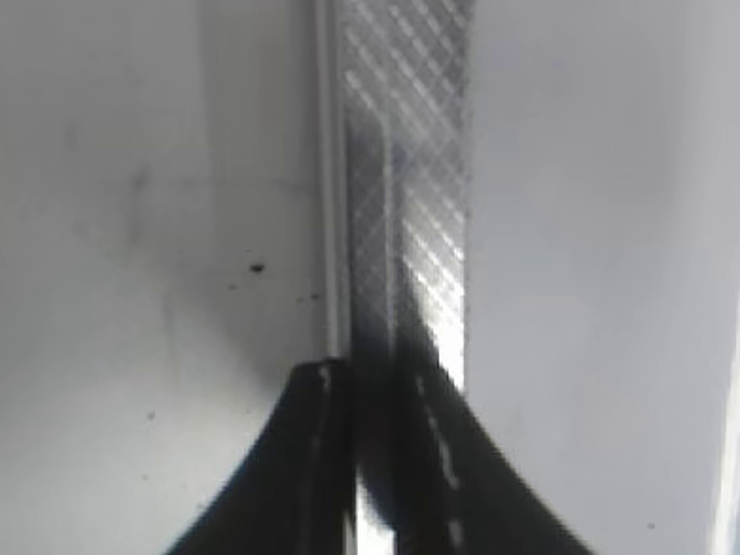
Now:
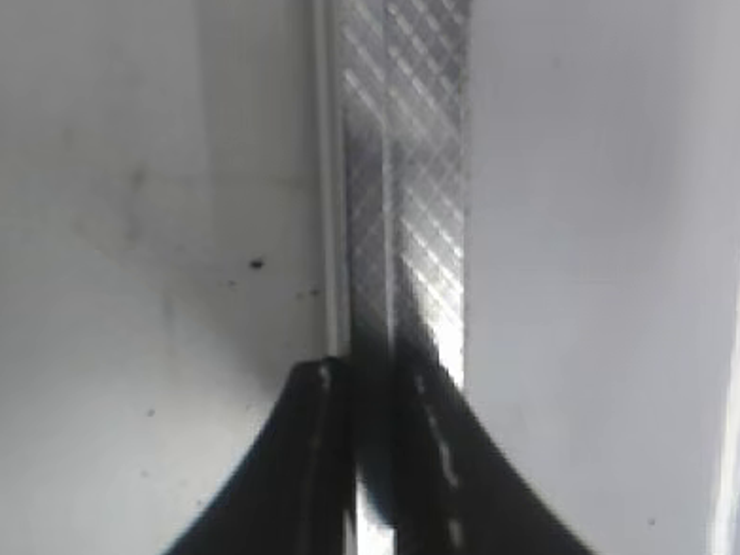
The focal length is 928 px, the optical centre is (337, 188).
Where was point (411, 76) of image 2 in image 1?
[412, 78]
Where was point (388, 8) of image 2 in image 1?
[390, 10]
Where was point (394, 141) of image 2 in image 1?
[395, 142]
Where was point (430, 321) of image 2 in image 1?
[431, 322]
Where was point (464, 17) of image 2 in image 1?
[466, 20]
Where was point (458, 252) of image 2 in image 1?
[459, 254]
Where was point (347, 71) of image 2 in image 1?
[348, 72]
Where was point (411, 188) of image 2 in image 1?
[412, 190]
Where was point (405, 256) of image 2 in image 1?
[406, 258]
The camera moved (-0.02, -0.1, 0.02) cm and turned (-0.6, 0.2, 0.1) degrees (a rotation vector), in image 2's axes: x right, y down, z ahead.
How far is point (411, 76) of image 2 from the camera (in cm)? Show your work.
Same point in image 1: (412, 78)
Lens distortion: small
Corrected for the turn = (412, 78) rotated by (0.6, -0.2, -0.1) degrees = (409, 68)
Shift in y = 68 − 76 = -8 px, too small to triangulate
Depth by eye ≈ 10.7 cm
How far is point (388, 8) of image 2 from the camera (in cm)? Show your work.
Same point in image 1: (390, 10)
Lens distortion: small
Corrected for the turn = (390, 10) rotated by (0.6, -0.2, -0.1) degrees = (387, 0)
Shift in y = 0 − 8 = -8 px, too small to triangulate
Depth by eye ≈ 10.5 cm
